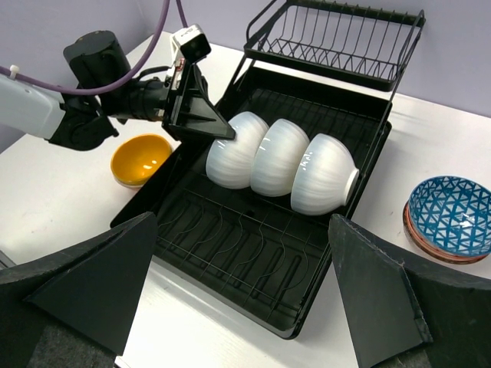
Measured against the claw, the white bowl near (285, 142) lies right.
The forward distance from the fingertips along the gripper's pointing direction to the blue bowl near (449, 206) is 18 centimeters.
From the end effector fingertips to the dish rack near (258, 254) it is 32 centimeters.
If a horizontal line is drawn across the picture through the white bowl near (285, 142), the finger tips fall below it.
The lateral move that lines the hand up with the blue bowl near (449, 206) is 30 centimeters to the right.
